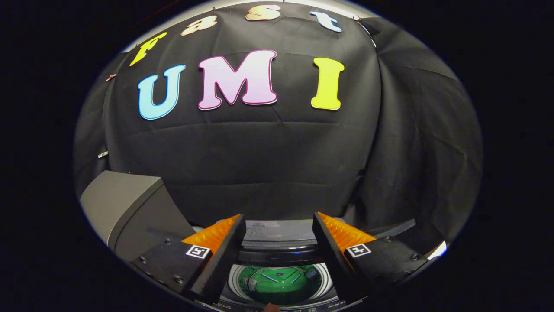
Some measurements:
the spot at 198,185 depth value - 66.2 cm
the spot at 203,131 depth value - 56.0 cm
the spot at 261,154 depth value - 64.0 cm
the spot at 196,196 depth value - 68.5 cm
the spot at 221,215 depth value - 75.6 cm
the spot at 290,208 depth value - 79.3 cm
